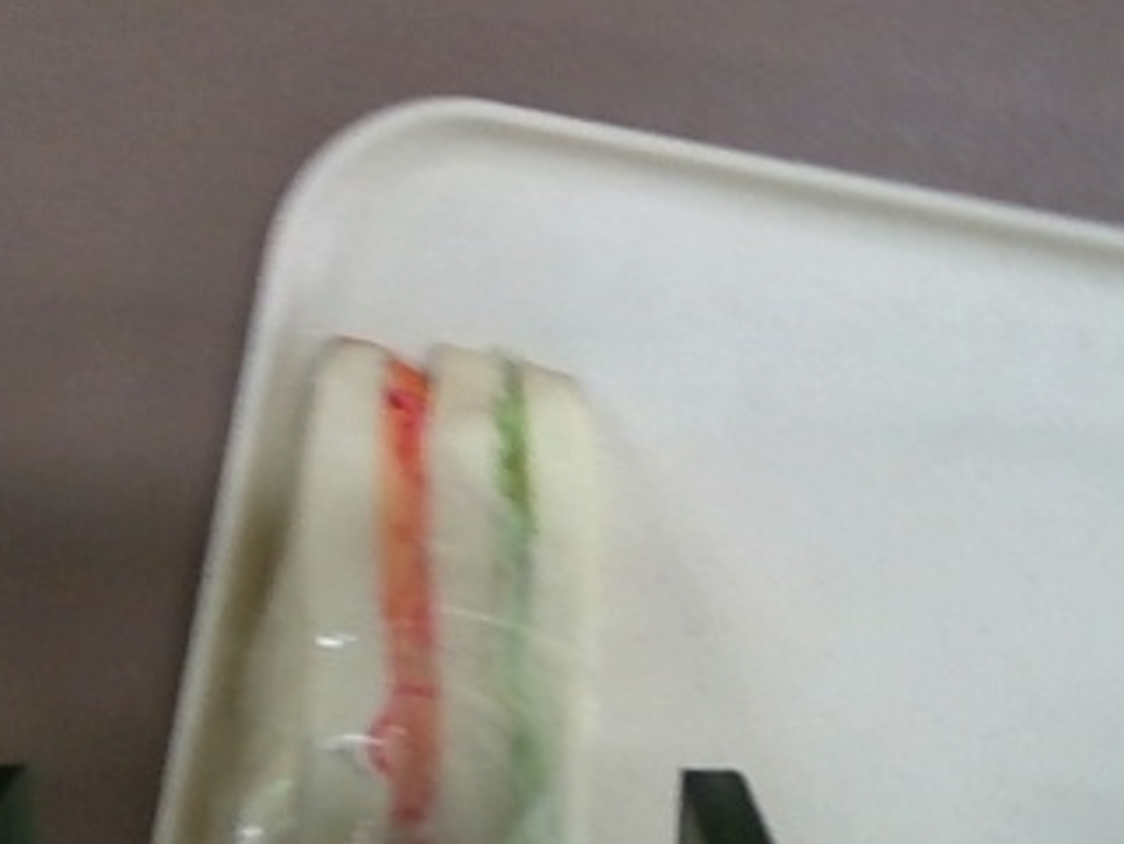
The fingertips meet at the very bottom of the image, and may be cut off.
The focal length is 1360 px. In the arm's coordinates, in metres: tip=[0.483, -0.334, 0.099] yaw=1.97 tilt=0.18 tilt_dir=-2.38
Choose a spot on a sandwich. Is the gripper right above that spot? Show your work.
Sandwich: at (421, 751)
Going straight down, the gripper lands at: (392, 744)
Offset right in the picture ≈ 0.004 m
Offset up in the picture ≈ -0.002 m
Picture right, in the arm's axes = (cos(yaw), sin(yaw)) = (cos(1.97), sin(1.97)) = (-0.389, 0.921)
Picture up, in the arm's axes = (-sin(yaw), cos(yaw)) = (-0.921, -0.389)
Move = offset right × picture right + offset up × picture up = 0.004 × (-0.389, 0.921) + (-0.002) × (-0.921, -0.389) = (0.000, 0.004) m
New position = tip + move = (0.483, -0.334) + (0.000, 0.004) = (0.483, -0.330) m
Distance to move = √(0.000² + 0.004²) = 0.004 m
Lined up (within 0.02 m)? 0.004 < 0.02, so yes
